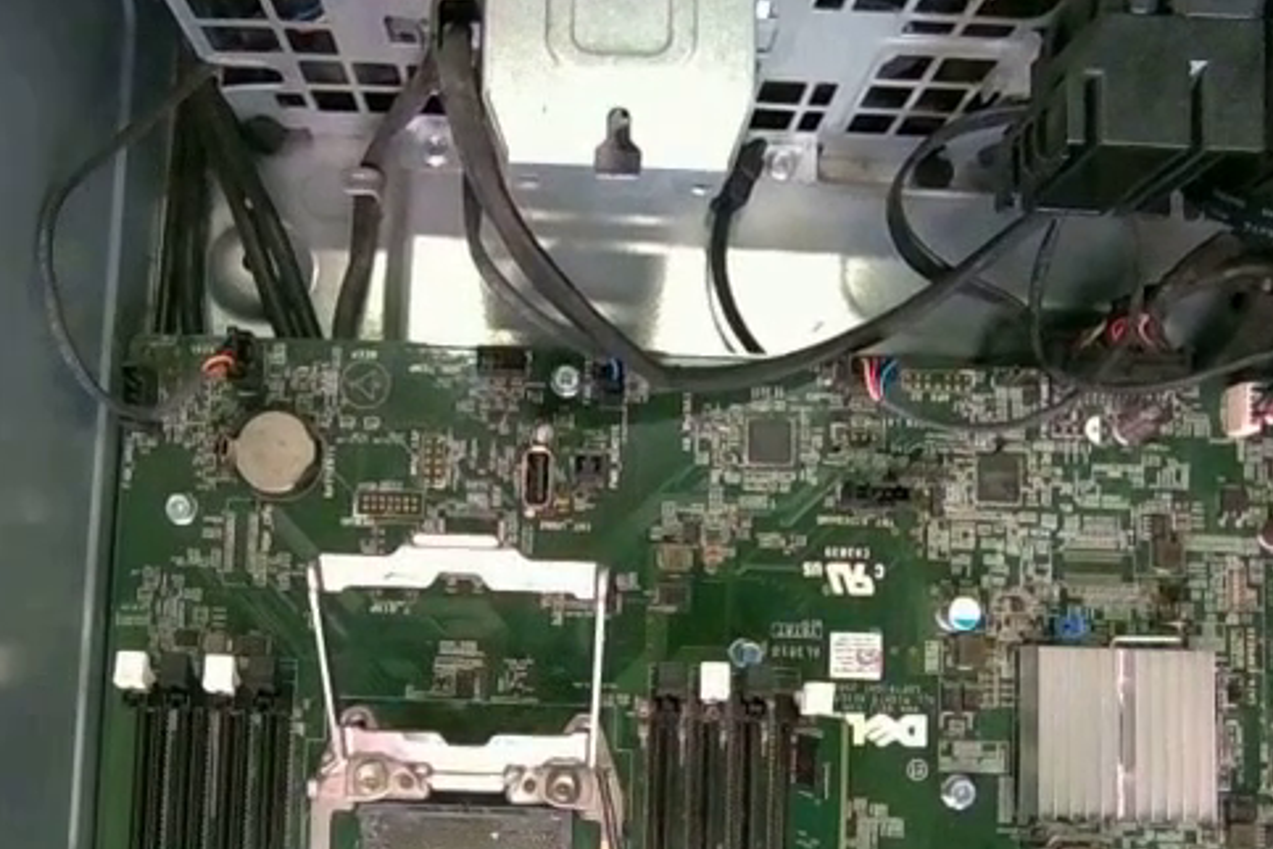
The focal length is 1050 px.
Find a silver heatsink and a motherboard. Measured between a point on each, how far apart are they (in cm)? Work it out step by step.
Silver heatsink: at (1116, 718), depth: about 24.8 cm
Motherboard: at (496, 620), depth: about 25.9 cm
Difference across the image: about 15.0 cm
Depth difference = 25.9 - 24.8 = 1.1 cm
Total distance = sqrt(difference across the image^2 + depth difference^2) = sqrt(15.0^2 + 1.1^2) = 15.0 cm
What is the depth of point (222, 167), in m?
0.274
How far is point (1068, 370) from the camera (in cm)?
26.1
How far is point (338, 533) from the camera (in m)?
0.260
